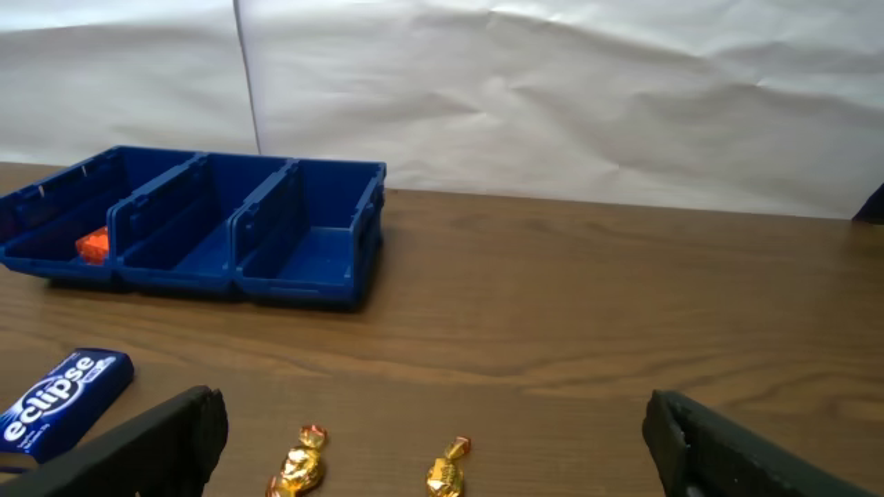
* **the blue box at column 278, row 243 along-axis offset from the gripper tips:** 302 mm.
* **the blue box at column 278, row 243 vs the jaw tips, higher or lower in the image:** Higher.
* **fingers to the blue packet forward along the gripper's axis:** 100 mm.
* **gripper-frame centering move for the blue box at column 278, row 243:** Left by 157 mm and down by 120 mm.
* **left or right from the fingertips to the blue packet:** Left.
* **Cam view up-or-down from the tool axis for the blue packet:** Down.
